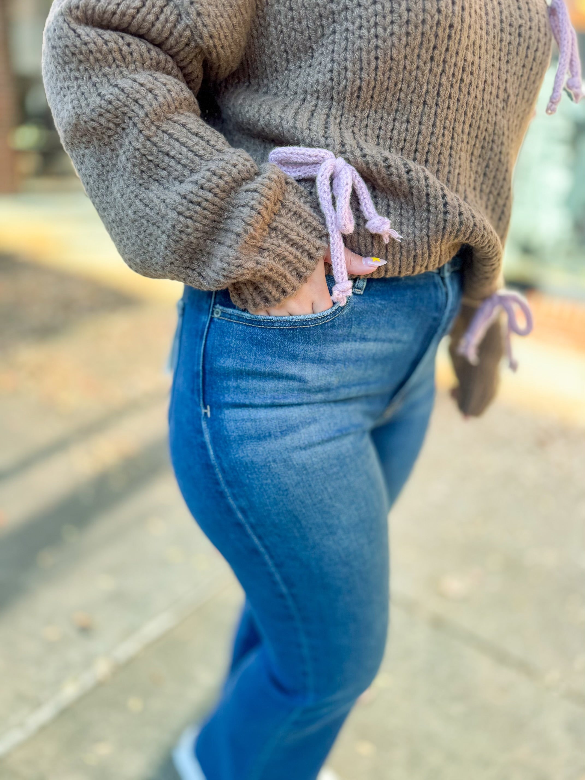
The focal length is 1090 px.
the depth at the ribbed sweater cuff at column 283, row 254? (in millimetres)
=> approx. 1112 millimeters
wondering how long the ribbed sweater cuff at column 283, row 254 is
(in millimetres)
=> approx. 124 millimeters
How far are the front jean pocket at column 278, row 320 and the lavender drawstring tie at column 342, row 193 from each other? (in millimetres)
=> approx. 146 millimeters
